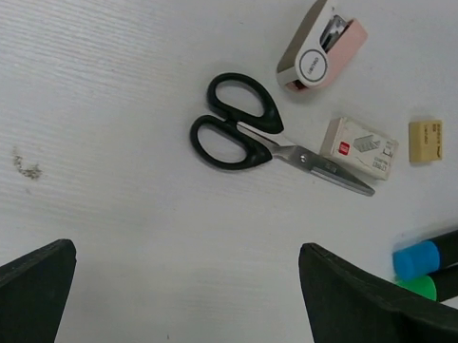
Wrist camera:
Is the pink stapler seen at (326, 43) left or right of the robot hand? Right
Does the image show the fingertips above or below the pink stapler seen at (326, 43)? Below
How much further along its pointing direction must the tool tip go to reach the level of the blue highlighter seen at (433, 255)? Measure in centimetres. 7.9 centimetres
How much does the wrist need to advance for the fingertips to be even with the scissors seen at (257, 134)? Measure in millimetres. 122 millimetres
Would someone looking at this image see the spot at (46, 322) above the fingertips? No
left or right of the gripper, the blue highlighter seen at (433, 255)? Right
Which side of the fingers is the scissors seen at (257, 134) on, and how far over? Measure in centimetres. Right 4.6 centimetres
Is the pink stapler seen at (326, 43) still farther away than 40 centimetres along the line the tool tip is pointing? No
